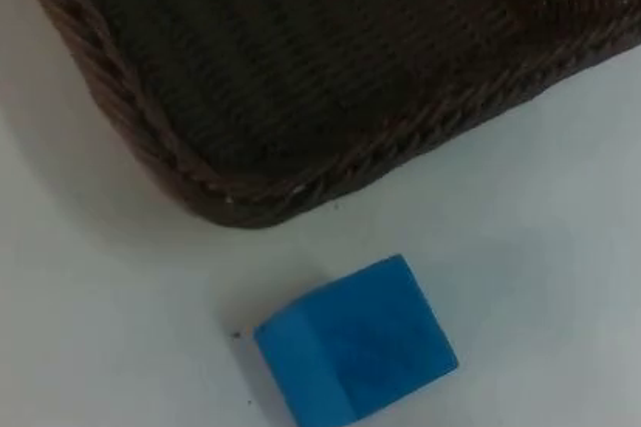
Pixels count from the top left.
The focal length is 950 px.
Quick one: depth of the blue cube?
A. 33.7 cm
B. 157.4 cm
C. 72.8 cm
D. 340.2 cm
A.
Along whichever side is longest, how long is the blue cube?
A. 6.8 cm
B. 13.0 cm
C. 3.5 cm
A.
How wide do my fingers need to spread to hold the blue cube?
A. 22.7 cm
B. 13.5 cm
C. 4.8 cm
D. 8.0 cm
C.
